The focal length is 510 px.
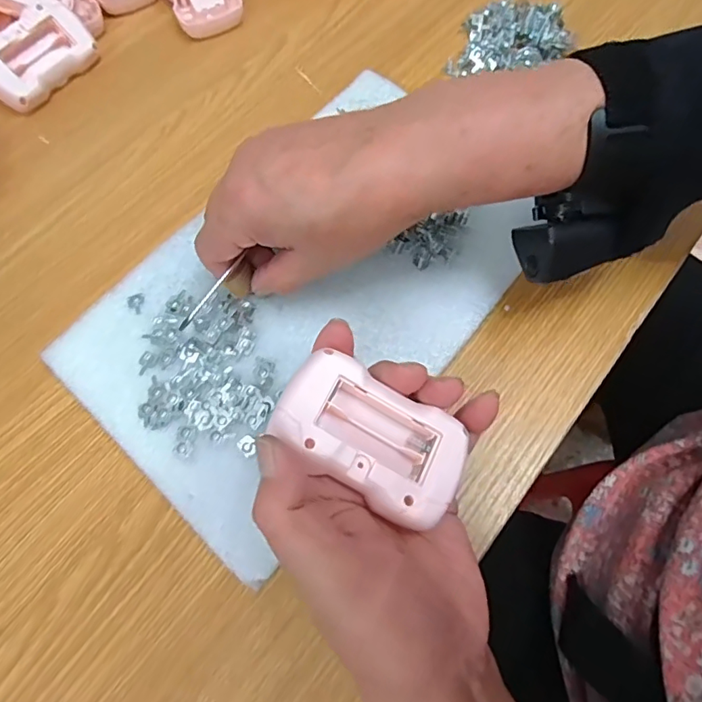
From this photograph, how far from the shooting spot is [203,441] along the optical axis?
0.901 ft

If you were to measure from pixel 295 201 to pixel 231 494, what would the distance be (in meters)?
0.150

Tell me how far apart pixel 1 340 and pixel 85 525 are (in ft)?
0.428

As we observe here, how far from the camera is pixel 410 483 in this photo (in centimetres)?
21.9

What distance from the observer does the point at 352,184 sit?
0.220 meters

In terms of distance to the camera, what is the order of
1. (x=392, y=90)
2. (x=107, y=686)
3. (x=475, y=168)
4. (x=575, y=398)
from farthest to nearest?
(x=392, y=90) → (x=575, y=398) → (x=107, y=686) → (x=475, y=168)

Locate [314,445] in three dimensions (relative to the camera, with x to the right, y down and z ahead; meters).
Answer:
(-0.015, 0.039, 0.213)

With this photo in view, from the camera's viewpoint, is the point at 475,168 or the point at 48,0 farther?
the point at 48,0

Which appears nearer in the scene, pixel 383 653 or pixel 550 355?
pixel 383 653

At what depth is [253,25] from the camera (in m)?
0.420

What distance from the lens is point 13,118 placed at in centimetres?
38.4

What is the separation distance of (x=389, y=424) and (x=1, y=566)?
0.709 ft

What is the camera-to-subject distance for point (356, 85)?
14.91 inches

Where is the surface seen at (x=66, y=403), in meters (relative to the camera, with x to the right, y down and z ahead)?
(-0.166, 0.031, 0.295)

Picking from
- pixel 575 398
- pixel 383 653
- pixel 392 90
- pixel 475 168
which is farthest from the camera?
pixel 392 90

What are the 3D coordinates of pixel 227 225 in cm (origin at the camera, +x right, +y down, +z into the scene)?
(-6.0, -6.1, 24.3)

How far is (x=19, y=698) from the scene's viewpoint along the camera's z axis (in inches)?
9.47

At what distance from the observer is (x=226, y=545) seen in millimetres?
255

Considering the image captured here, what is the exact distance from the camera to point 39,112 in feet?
1.272

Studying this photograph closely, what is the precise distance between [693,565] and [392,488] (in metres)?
0.175

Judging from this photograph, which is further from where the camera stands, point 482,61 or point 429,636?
point 482,61

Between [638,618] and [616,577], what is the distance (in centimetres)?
2.2

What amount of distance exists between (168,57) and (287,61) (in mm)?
101
